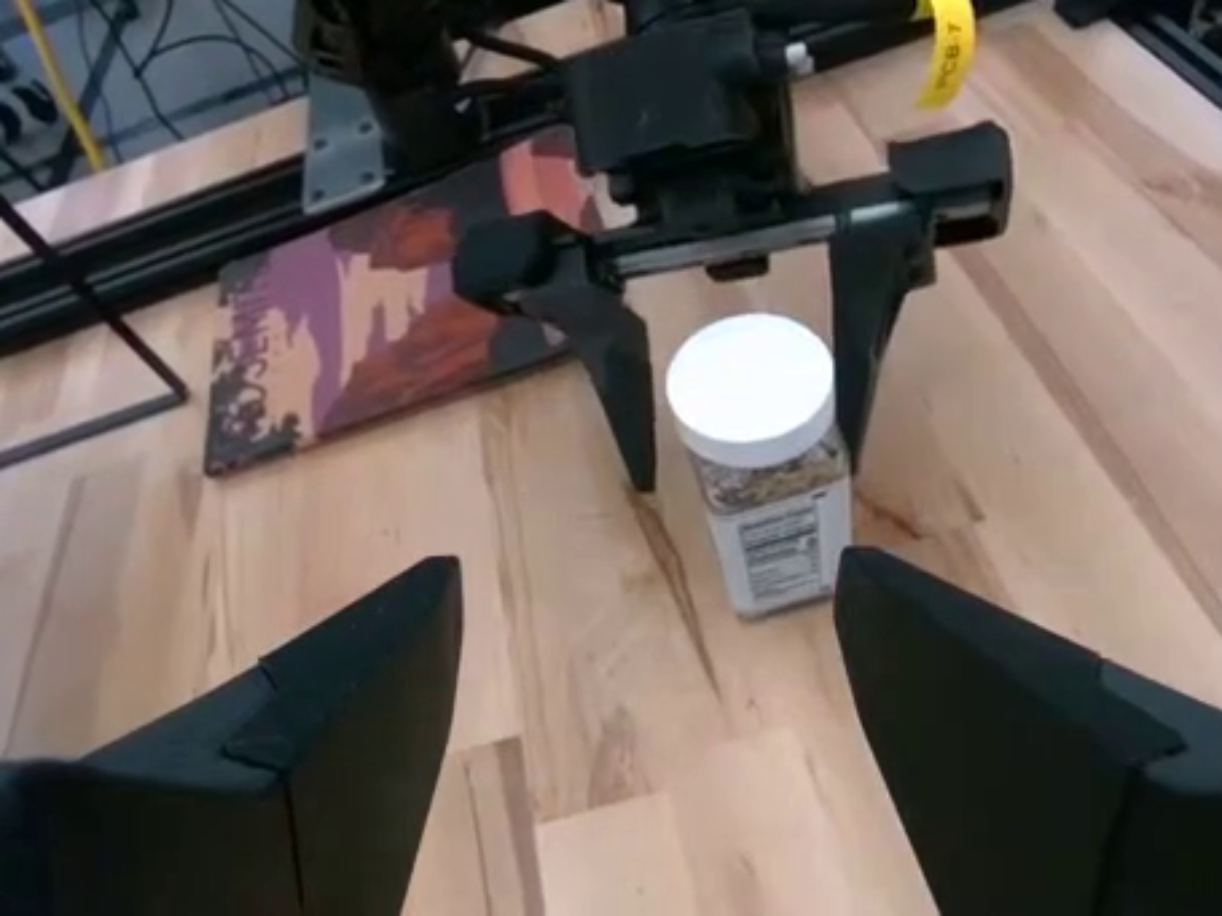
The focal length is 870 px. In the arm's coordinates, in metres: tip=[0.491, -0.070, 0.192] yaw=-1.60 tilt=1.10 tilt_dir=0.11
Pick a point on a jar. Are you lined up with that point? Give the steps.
Jar: at (756, 455)
Going straight down, the gripper lands: below the picture
Error right in the picture ≈ 0.012 m
Error up in the picture ≈ 0.087 m
Picture right, in the arm's axes = (cos(yaw), sin(yaw)) = (cos(-1.60), sin(-1.60)) = (-0.029, -1.000)
Picture up, in the arm's axes = (-sin(yaw), cos(yaw)) = (1.000, -0.029)
Move = error right * picture right + error up * picture up = 0.012 * (-0.029, -1.000) + 0.087 * (1.000, -0.029) = (0.087, -0.015) m
Goal = tip + move = (0.491, -0.070) + (0.087, -0.015) = (0.578, -0.085) m
Length of the move = sqrt(0.087^2 + (-0.015)^2) = 0.088 m
Lined up (within 0.02 m)? 0.088 >= 0.02, so no
